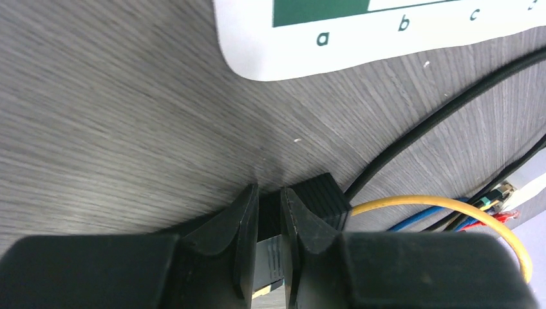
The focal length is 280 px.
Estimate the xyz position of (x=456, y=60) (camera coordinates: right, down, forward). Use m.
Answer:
(0.093, -0.048, 0.140)

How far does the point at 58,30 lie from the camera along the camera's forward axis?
0.230 ft

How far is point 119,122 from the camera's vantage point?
0.094 meters

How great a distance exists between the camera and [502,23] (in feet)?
0.430

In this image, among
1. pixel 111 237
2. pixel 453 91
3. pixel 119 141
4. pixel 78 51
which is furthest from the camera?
pixel 453 91

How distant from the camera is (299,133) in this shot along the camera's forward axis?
0.438 feet

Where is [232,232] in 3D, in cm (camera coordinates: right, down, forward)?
(-1.2, 2.3, 8.0)

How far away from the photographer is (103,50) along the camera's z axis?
0.253 ft

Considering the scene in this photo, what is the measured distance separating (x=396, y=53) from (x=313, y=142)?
2.15 inches

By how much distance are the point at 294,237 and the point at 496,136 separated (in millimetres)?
240

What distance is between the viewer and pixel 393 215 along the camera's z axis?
0.884 feet

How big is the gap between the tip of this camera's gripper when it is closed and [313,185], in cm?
3.0

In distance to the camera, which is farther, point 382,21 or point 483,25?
point 483,25

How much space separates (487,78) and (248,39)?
5.99 inches

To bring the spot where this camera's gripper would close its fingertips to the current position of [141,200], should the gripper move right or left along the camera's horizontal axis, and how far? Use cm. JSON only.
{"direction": "left", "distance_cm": 5.6}

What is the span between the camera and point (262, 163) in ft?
0.454

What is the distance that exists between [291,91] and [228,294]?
0.079 meters

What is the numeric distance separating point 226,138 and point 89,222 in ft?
0.235

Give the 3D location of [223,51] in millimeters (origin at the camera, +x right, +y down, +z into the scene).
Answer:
(-16, -33, 90)

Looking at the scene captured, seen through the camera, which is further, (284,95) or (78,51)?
(284,95)

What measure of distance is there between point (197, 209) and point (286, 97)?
75mm

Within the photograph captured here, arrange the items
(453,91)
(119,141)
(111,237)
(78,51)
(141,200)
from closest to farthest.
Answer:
(111,237) → (78,51) → (119,141) → (141,200) → (453,91)

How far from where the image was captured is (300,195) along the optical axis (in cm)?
15.8

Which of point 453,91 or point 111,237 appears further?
point 453,91

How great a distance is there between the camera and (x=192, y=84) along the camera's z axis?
9.5 cm

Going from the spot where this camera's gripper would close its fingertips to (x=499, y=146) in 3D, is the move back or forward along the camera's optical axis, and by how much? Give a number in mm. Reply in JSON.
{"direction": "forward", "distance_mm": 100}

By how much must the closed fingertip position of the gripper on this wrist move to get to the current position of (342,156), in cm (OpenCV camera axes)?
(4.3, -1.8, 1.2)
